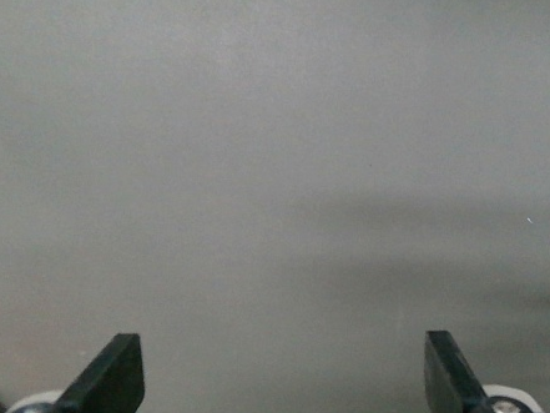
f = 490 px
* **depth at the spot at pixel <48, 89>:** 21.4 inches
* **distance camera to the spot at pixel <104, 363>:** 5.4 inches
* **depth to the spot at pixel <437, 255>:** 21.5 inches
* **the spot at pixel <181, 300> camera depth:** 23.1 inches
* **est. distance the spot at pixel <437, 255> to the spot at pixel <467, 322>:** 3.6 inches
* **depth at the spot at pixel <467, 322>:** 22.1 inches
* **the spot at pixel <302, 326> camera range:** 22.9 inches
